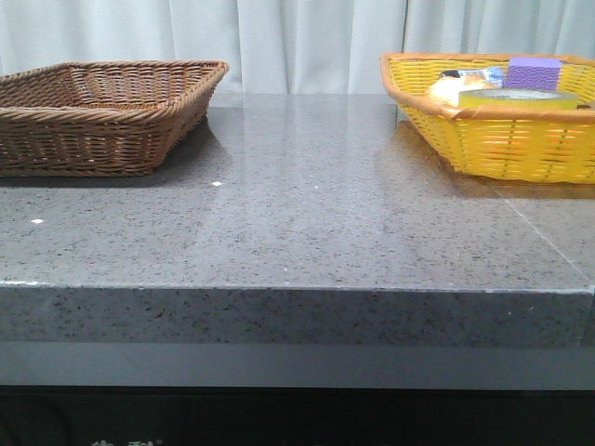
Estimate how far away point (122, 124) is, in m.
0.36
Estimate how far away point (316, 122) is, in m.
0.86
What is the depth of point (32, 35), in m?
0.81
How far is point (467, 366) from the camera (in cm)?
29.5
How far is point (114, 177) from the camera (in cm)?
40.7
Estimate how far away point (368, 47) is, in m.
0.80
